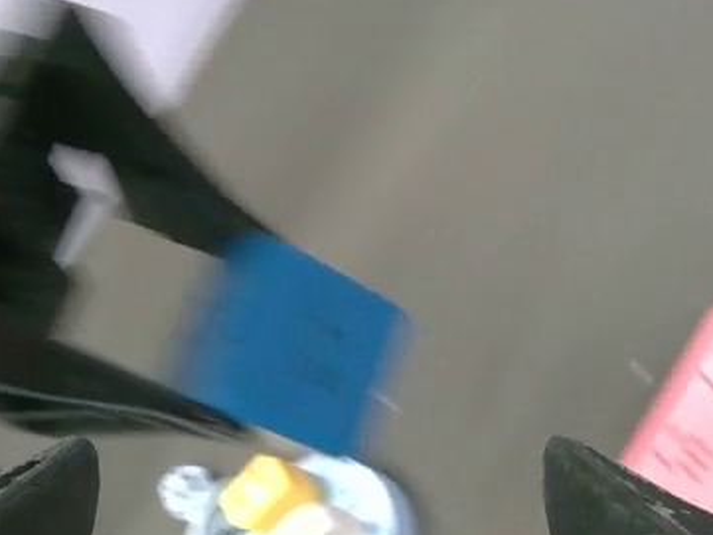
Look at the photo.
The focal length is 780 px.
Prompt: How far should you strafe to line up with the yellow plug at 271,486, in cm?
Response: Left: 3.3 cm

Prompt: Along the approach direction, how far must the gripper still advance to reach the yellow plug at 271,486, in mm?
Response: About 135 mm

